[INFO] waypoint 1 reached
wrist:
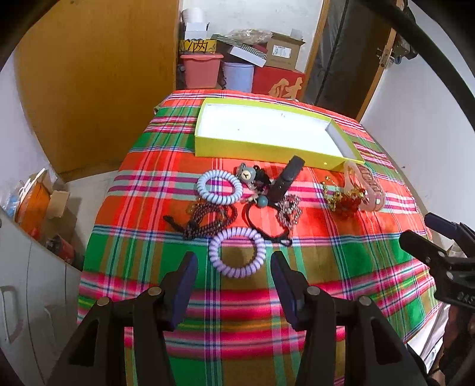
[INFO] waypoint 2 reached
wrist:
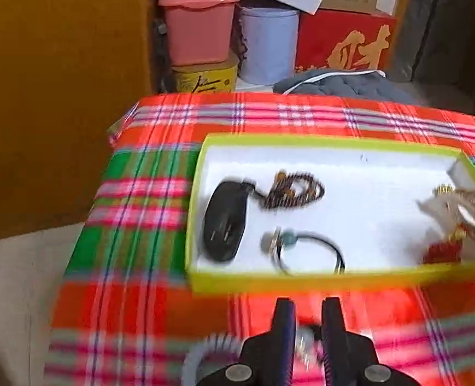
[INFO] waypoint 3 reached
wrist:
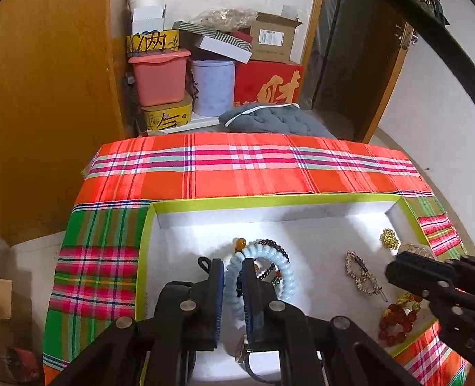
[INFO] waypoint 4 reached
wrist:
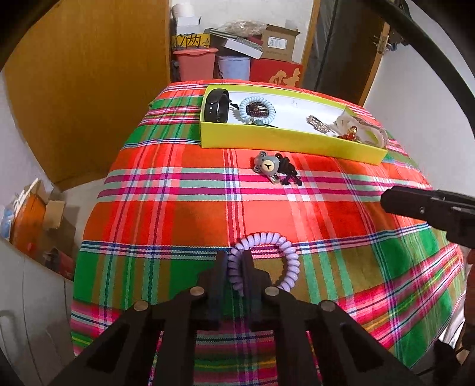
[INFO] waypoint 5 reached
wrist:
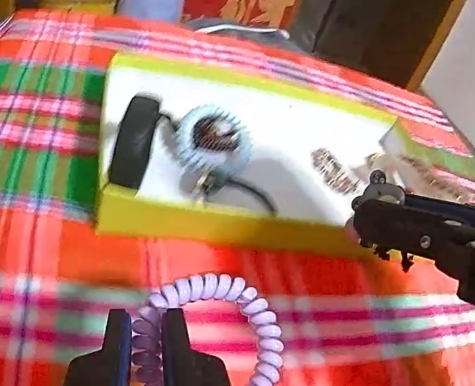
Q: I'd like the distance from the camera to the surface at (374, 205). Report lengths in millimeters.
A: 173mm
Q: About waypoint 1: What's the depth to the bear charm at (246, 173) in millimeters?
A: 210mm
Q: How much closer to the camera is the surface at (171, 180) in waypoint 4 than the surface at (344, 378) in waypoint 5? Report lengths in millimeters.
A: 39mm
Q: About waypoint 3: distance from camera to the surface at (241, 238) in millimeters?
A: 172mm
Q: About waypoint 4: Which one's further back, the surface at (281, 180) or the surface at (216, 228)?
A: the surface at (281, 180)
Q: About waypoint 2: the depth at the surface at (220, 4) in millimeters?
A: 812mm
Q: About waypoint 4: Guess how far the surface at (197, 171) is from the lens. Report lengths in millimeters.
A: 175mm
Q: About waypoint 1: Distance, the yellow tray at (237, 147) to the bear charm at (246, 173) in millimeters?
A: 46mm
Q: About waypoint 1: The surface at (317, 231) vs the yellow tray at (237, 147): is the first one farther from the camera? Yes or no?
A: no
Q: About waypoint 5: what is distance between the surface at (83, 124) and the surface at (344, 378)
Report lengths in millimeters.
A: 232mm
